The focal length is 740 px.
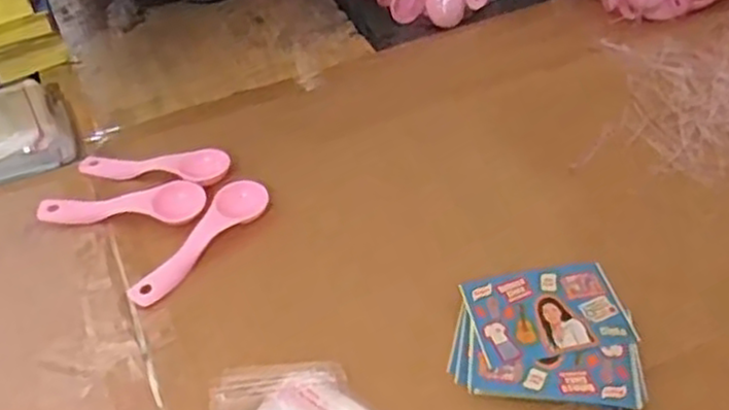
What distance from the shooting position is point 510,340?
0.428 meters

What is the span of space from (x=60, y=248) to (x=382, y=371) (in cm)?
23.0

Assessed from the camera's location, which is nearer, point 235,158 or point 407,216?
point 407,216

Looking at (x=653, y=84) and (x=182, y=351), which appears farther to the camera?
(x=653, y=84)

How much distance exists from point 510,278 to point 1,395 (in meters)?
0.301

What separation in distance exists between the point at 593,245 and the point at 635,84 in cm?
18.0

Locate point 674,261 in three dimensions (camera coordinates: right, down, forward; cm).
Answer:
(20.1, 3.6, 47.6)

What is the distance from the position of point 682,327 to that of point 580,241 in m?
0.080

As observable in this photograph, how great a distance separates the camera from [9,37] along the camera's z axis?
0.608 m

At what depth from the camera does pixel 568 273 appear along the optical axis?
46.1 cm

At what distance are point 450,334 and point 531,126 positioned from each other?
19.1 centimetres

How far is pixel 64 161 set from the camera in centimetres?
56.1

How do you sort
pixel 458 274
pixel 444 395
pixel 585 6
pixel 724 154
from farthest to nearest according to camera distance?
1. pixel 585 6
2. pixel 724 154
3. pixel 458 274
4. pixel 444 395

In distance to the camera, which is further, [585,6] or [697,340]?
[585,6]

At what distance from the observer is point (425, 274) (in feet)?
1.520

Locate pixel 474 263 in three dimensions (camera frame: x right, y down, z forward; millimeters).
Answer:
(69, 37, 464)

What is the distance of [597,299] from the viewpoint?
17.61 inches

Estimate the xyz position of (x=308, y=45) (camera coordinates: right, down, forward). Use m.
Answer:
(-0.050, -0.142, 0.656)

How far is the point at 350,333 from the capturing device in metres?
0.445

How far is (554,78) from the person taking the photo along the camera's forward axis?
0.586m

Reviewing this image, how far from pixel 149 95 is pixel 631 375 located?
434 mm

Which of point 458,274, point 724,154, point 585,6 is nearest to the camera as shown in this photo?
point 458,274

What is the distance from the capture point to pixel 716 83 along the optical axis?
590 millimetres
